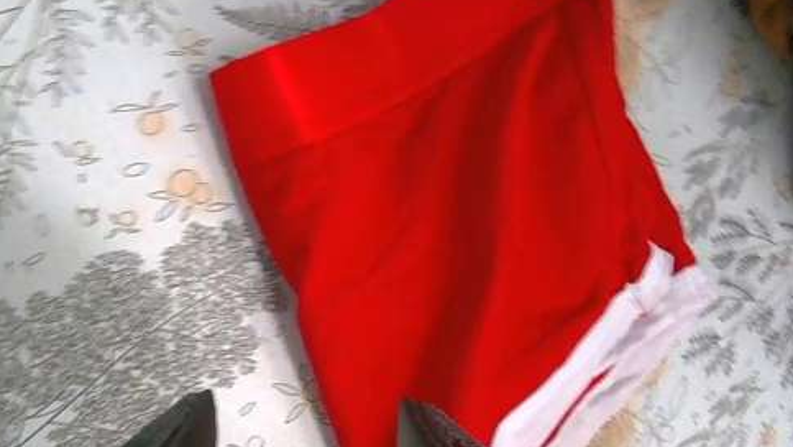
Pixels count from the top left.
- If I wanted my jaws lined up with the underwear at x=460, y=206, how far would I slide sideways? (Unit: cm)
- 5.8cm to the right, more or less.
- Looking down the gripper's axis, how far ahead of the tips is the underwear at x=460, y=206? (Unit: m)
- Roughly 0.131m ahead of the tips.
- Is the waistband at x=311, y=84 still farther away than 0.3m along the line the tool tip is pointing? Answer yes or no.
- No
